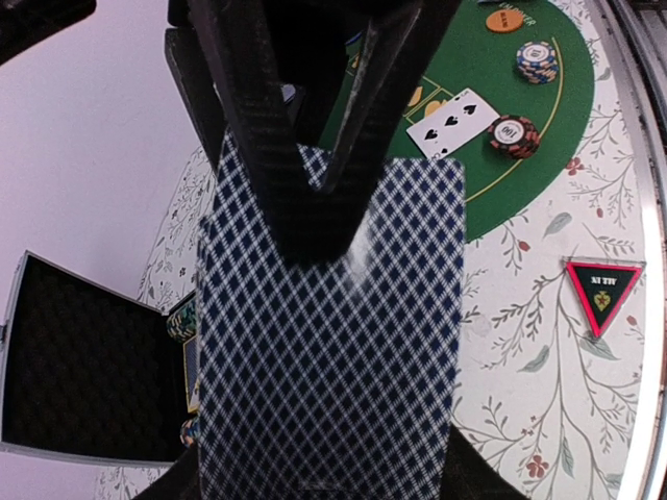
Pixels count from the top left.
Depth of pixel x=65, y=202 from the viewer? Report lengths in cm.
47.1
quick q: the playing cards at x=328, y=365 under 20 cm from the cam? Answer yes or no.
yes
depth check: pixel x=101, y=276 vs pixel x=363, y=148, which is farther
pixel x=101, y=276
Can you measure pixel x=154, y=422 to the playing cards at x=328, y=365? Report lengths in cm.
37.3
